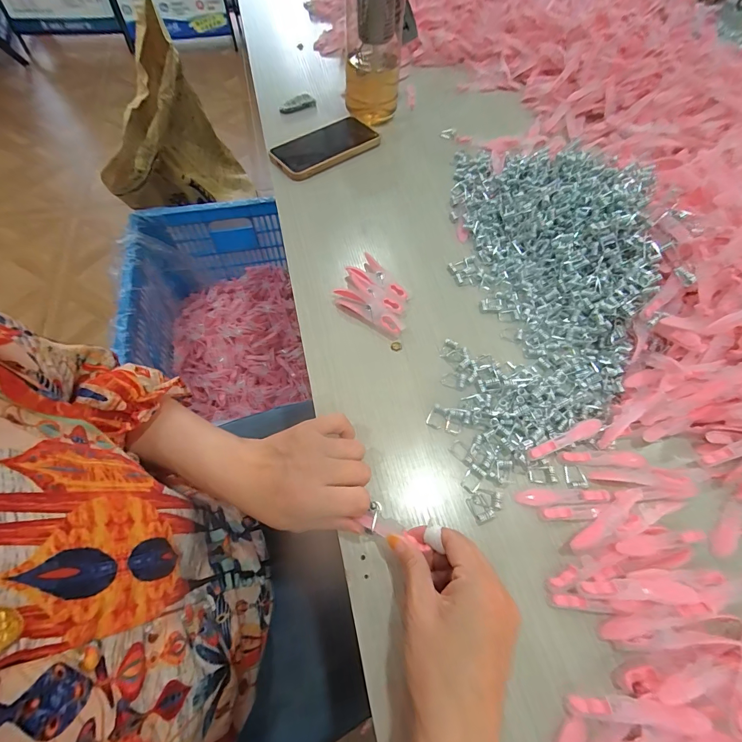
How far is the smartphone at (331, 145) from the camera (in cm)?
52.5
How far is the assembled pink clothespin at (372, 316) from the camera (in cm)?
38.5
